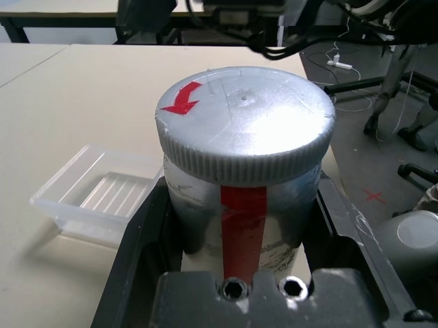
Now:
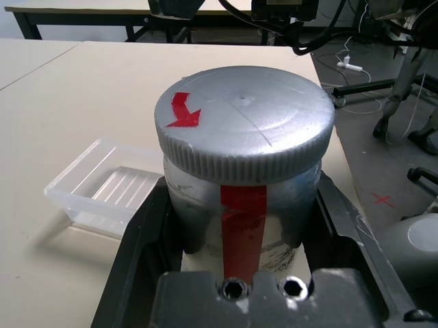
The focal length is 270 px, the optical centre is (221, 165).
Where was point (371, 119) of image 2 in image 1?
[361, 117]
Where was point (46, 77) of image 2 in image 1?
[33, 82]
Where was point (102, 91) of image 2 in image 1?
[91, 95]
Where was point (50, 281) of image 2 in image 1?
[39, 293]
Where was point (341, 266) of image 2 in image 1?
on the gripper
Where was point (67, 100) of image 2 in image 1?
[54, 105]
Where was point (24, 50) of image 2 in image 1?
[9, 55]
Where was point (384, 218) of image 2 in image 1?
[376, 214]
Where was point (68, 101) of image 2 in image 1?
[56, 106]
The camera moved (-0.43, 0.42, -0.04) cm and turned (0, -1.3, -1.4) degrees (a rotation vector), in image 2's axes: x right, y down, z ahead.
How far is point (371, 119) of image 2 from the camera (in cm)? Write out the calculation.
In image 1: (361, 117)
Lens distortion: small
Corrected for the turn = (361, 117) rotated by (0, 1.3, 1.4) degrees = (370, 120)
Disparity in x = 370 - 371 = -1 px, too small to triangulate
Depth ≈ 183.6 cm
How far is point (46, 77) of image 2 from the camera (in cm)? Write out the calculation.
In image 1: (33, 82)
Lens distortion: small
Corrected for the turn = (33, 82) rotated by (0, 1.3, 1.4) degrees = (44, 79)
Disparity in x = 44 - 46 = -2 px, too small to triangulate
Depth ≈ 52.1 cm
